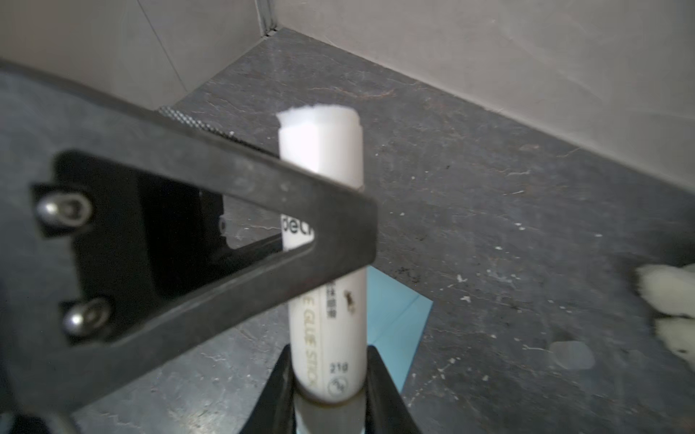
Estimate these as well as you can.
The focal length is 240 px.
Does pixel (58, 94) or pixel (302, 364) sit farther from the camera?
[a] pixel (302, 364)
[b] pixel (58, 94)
a
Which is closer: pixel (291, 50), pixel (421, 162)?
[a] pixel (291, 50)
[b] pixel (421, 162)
b
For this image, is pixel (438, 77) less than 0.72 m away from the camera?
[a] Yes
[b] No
a
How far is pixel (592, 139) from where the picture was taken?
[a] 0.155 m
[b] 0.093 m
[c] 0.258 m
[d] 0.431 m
d
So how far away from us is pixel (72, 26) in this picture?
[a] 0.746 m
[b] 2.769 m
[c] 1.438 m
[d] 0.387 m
d
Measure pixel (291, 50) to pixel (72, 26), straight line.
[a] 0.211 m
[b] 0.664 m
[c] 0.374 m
c
